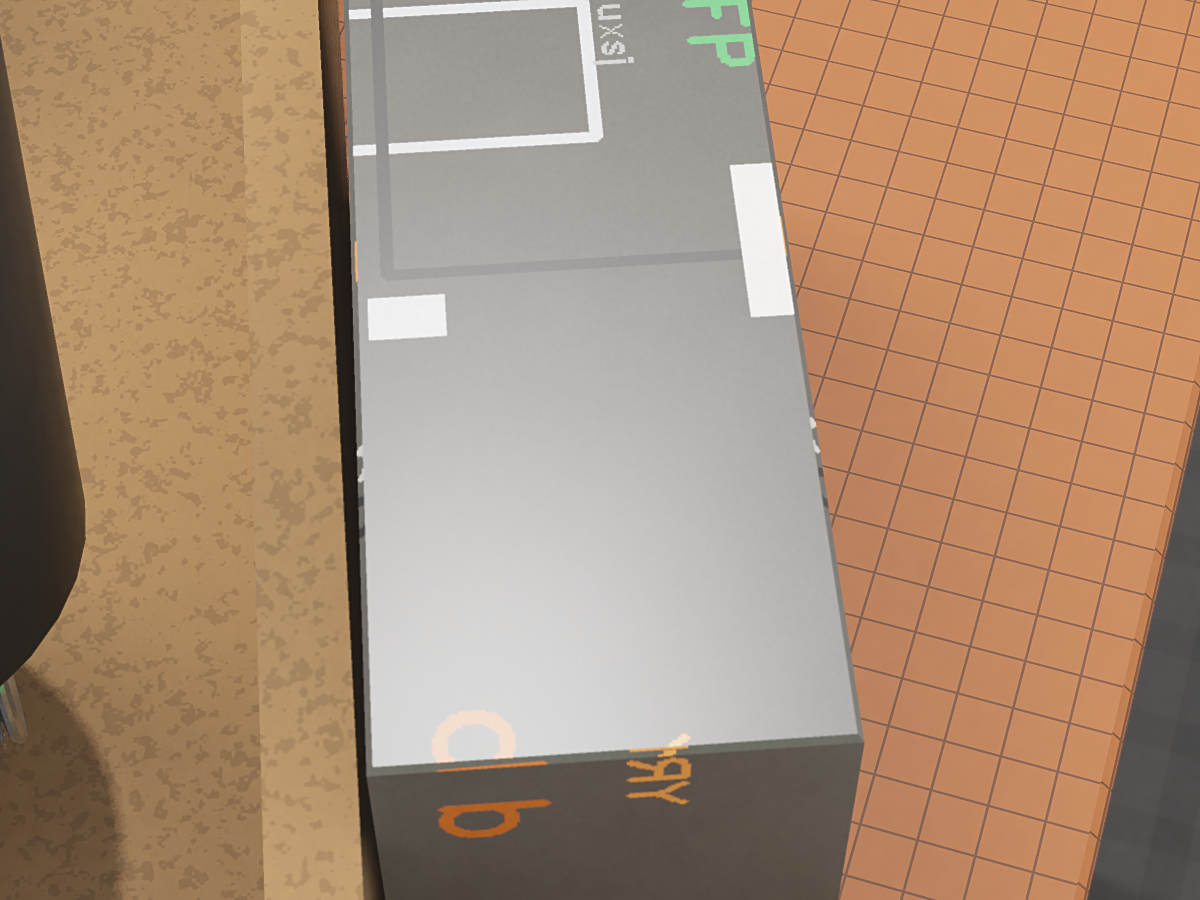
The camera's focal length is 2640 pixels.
Checking: how far is the surface at (201, 804) from my camera right now? No need to be exact.
Answer:
16 inches
Please determine how far apart the surface at (516, 425) and the surface at (869, 779) are. No need to be exact.
Answer:
4 inches
Camera-to-surface at (937, 776) range? No need to be exact.
Answer:
16 inches
Can you tell how far the surface at (516, 425) is from the camera? No need to be exact.
Answer:
13 inches
If you stretched a string from the surface at (937, 776) straight to the surface at (179, 779), how long would it be? No need to be exact.
Answer:
5 inches
Estimate how far from the lens the surface at (179, 779) is. No need to be exact.
Answer:
16 inches
